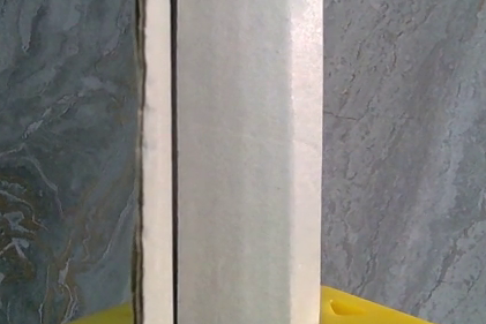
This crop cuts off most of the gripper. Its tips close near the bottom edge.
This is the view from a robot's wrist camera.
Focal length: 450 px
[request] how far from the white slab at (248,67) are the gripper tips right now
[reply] 5.3 cm
